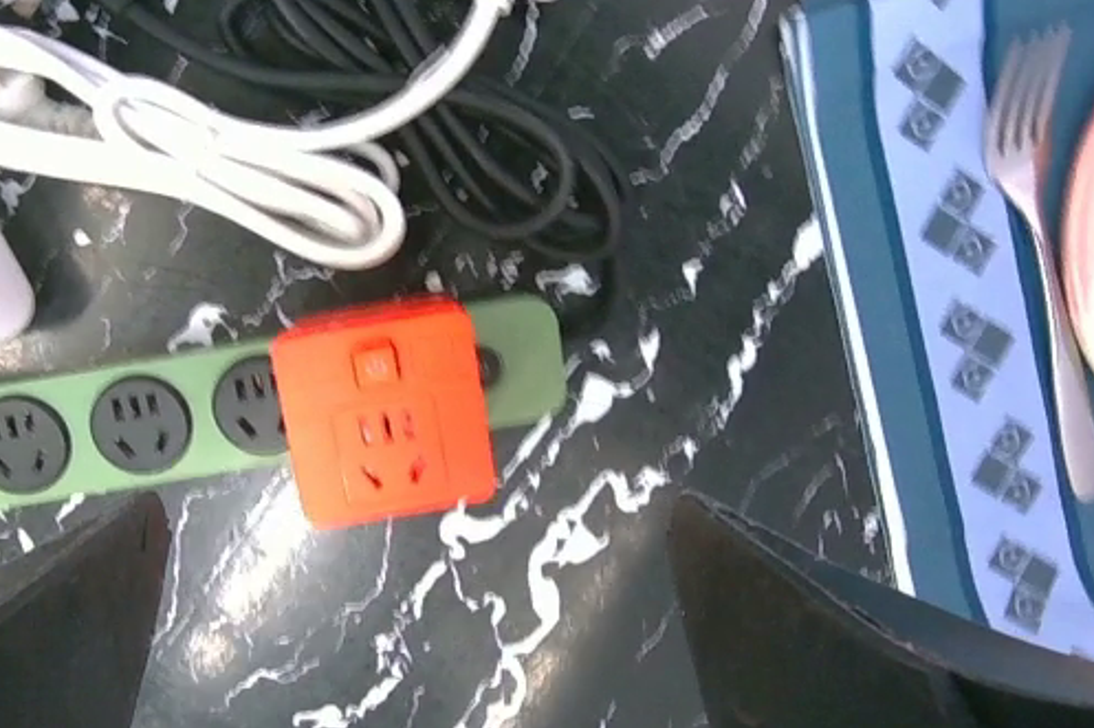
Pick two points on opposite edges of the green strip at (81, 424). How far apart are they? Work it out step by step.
Real size ≈ 4.4 cm
Edges: (73, 374), (93, 493)
Apparent size = √((93 − 73)² + (493 − 374)²) = 121 px
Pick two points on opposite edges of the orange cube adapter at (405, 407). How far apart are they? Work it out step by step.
Real size ≈ 5.9 cm
Edges: (286, 429), (484, 394)
Apparent size = √((484 − 286)² + (429 − 394)²) = 201 px
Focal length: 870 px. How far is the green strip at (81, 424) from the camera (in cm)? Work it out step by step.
Depth = focal length × real size ÷ apparent size = 870 × 4.4 ÷ 121 = 31.6 cm
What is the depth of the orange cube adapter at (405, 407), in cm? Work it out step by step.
Depth = focal length × real size ÷ apparent size = 870 × 5.9 ÷ 201 = 25.5 cm
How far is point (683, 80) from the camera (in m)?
0.332
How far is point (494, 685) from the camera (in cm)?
36.9
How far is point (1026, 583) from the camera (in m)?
0.369
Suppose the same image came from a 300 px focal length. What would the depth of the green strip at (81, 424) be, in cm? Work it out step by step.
Depth = focal length × real size ÷ apparent size = 300 × 4.4 ÷ 121 = 10.9 cm
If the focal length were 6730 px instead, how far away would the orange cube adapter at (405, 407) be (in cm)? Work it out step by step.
Depth = focal length × real size ÷ apparent size = 6730 × 5.9 ÷ 201 = 197.5 cm
